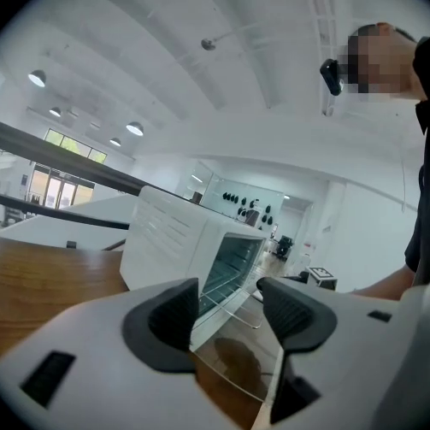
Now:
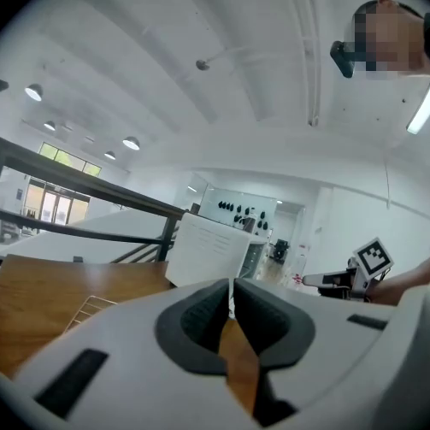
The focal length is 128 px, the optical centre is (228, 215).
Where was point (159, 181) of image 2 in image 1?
[163, 169]
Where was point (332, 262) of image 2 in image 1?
[338, 263]
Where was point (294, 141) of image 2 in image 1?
[306, 131]
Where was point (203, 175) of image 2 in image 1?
[209, 164]
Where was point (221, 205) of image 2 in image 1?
[226, 197]
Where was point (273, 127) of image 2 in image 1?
[283, 116]
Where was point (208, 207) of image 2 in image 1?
[212, 197]
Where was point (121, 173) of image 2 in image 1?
[127, 161]
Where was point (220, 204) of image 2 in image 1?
[225, 196]
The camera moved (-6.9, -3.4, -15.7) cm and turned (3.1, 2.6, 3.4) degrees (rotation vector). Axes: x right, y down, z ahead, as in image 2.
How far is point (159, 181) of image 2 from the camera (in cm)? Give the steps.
In image 1: (163, 169)
Lens distortion: too large to triangulate
Estimated depth ≈ 379.2 cm
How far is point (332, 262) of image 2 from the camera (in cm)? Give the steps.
In image 1: (338, 263)
Lens distortion: too large to triangulate
Estimated depth ≈ 155.1 cm
